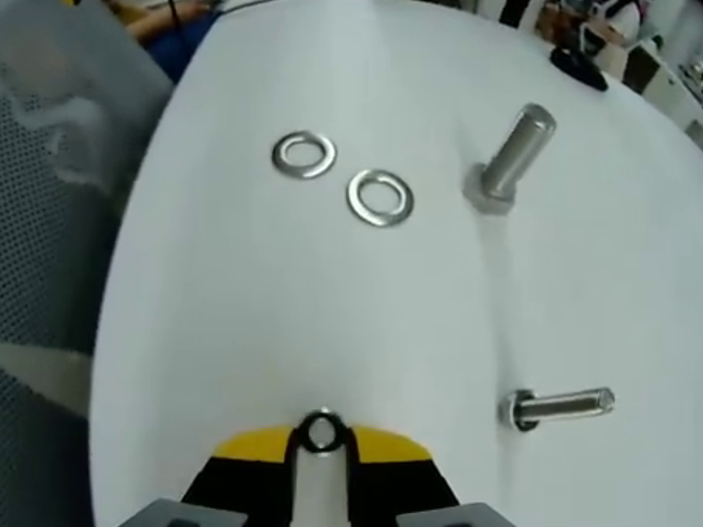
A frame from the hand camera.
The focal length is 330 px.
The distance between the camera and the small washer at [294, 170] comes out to 17cm.
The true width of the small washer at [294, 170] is 4cm.
